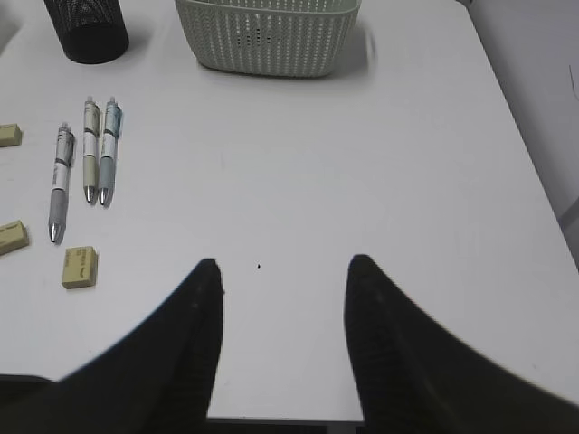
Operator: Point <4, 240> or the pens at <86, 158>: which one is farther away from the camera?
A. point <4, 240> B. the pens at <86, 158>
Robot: B
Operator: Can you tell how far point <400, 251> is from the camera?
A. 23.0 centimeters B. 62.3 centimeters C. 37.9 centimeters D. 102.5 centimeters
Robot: C
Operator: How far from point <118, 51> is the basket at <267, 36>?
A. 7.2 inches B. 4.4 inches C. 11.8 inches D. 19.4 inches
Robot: A
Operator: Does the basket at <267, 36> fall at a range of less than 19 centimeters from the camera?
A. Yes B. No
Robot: B
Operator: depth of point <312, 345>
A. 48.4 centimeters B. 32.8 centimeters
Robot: B
